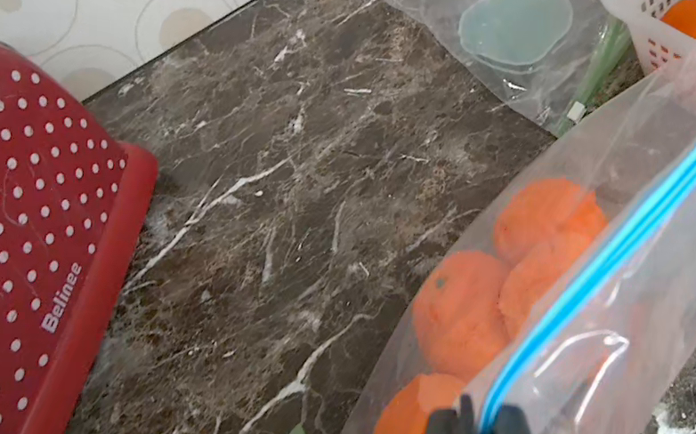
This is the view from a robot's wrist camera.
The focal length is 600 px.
distance from the surface at (183,241) to the surface at (192,374)? Round it.
I'd say 10 centimetres.
Estimate depth: the surface at (395,293). Round it.
Roughly 44 centimetres from the viewpoint.
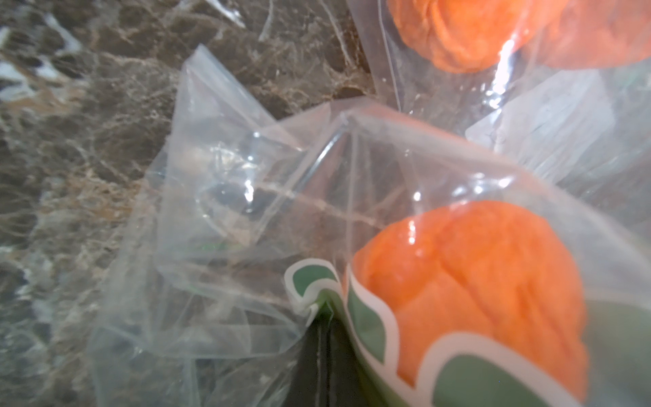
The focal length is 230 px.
distance from the surface at (260,381) to the surface at (83,190)? Round it.
I'd say 9 centimetres.
Estimate depth: the surface at (124,135). Round it.
Roughly 8 centimetres from the viewpoint.
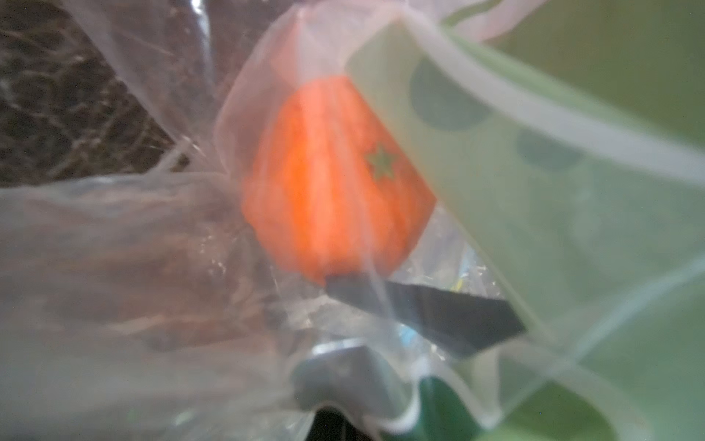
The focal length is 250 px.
distance from the surface at (123,146) to the surface at (136,20)? Round it.
I'd say 4 centimetres.
Estimate depth: the surface at (123,146). Round it.
Roughly 9 centimetres from the viewpoint.
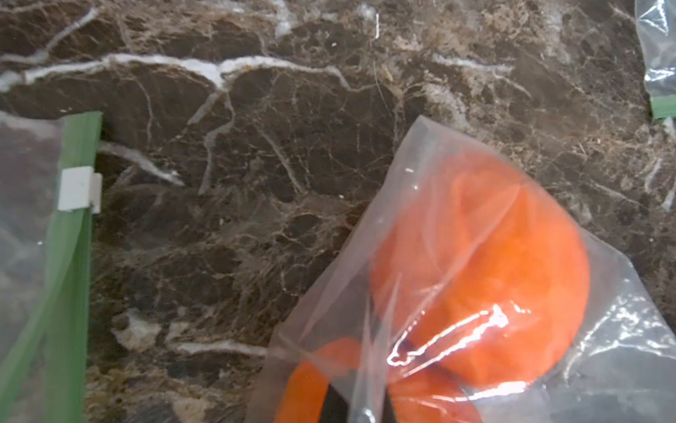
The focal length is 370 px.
distance from the surface at (178,267) to the surface at (73,248)? Round it.
I'd say 4 centimetres.
Estimate depth: the surface at (72,283). Round it.
Roughly 15 centimetres from the viewpoint.
